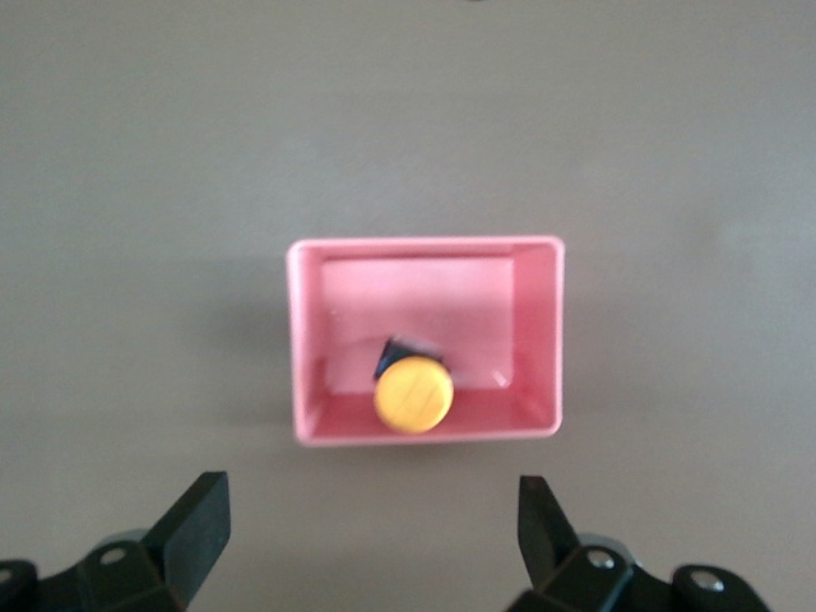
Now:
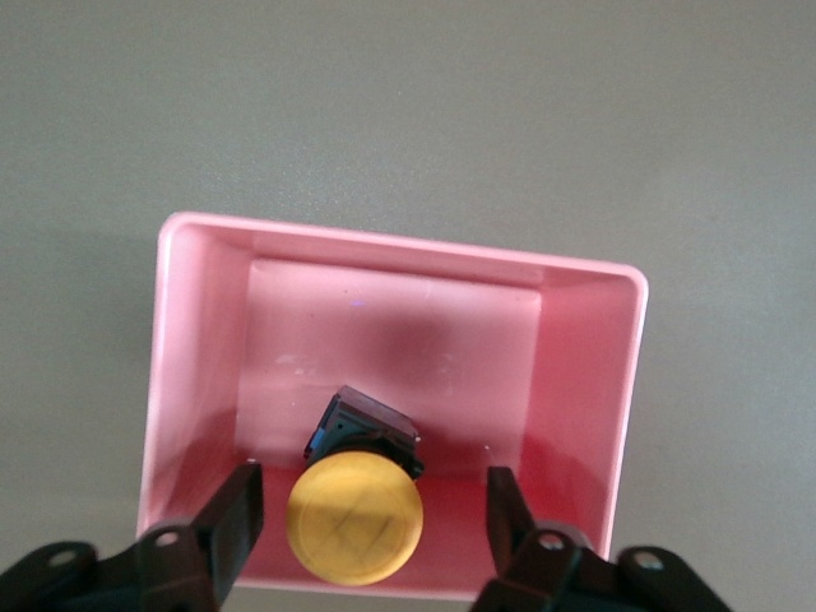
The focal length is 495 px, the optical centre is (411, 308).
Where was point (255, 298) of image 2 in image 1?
[329, 286]
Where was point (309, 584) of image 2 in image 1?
[391, 437]
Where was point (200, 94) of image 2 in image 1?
[277, 162]
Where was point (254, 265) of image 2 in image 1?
[326, 265]
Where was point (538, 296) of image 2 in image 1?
[510, 261]
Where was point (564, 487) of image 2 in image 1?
[536, 375]
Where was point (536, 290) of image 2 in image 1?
[509, 257]
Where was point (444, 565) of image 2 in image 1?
[467, 425]
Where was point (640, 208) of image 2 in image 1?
[571, 193]
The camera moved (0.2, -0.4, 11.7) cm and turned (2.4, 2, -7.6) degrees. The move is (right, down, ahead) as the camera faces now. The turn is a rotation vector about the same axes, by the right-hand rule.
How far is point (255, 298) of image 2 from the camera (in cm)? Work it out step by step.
In image 1: (329, 286)
Lens distortion: small
Without the rotation = (329, 286) rotated by (-2.4, -2, 7.6) degrees = (314, 295)
Shift in x = 314 - 255 = 59 px
Pixels from centre = 314 - 411 = -97 px
Depth = (focal length · move right - pixels from centre · move ahead) / shift = (495 · 0.2 - (-97) · 11.7) / 59 = (99 - (-1134.9)) / 59 = 1233.9 / 59 = 20.9 cm
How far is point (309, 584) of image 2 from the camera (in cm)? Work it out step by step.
In image 1: (391, 437)
Lens distortion: small
Without the rotation = (391, 437) rotated by (-2.4, -2, 7.6) degrees = (355, 455)
Shift in y = 455 - 584 = -129 px
Pixels from centre = 455 - 308 = 147 px
Depth = (focal length · move down - pixels from centre · move ahead) / shift = (495 · (-0.4) - 147 · 11.7) / (-129) = (-198 - 1719.9) / (-129) = -1917.9 / (-129) = 14.9 cm
